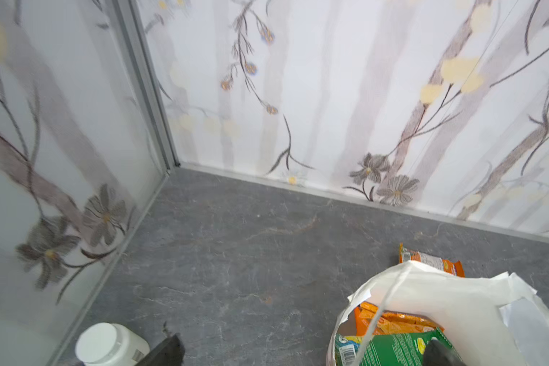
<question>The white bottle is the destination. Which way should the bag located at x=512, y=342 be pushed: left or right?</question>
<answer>left</answer>
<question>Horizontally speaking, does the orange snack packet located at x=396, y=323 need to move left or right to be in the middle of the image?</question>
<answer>left</answer>
